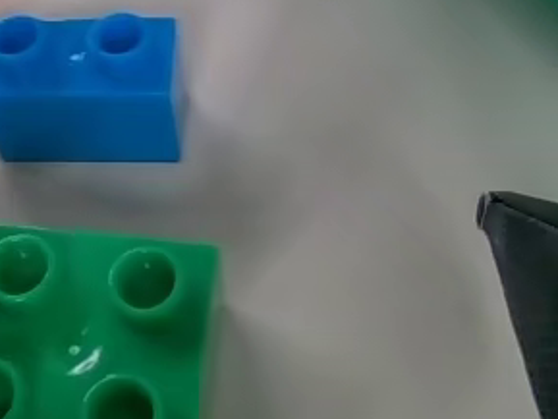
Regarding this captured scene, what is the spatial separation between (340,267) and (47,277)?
4.7 centimetres

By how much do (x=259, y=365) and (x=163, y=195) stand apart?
0.033m

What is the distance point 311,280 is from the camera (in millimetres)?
121

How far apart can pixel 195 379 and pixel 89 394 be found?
13mm

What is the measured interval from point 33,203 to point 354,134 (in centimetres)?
5.6

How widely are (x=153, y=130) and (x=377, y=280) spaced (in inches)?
1.67

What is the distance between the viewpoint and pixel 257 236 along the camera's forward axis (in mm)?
125

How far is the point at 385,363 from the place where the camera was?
0.374 ft

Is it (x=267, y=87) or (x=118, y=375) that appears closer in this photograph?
(x=118, y=375)

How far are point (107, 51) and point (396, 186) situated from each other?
0.171 feet

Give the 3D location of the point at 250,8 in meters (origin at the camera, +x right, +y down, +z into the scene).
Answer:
(-0.006, -0.039, 0.148)

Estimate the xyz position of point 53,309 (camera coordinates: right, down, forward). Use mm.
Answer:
(-29, 13, 96)

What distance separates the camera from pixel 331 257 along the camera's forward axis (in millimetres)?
123

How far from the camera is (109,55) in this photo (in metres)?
0.114

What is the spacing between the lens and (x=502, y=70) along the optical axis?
140mm

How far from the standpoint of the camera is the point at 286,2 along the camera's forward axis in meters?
0.148

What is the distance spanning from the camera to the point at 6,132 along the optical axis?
123 millimetres

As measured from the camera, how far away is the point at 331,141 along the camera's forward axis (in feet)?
0.437

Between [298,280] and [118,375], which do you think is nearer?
[118,375]

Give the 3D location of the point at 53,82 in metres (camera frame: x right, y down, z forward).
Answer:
(-0.035, -0.020, 0.116)
